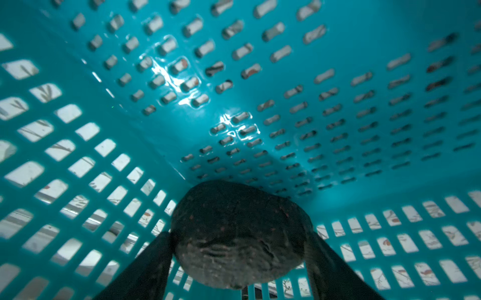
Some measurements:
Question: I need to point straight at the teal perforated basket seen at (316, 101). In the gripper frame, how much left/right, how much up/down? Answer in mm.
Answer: Move 41 mm right and 68 mm up.

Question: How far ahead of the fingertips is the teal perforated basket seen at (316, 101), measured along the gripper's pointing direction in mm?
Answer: Around 29 mm to go.

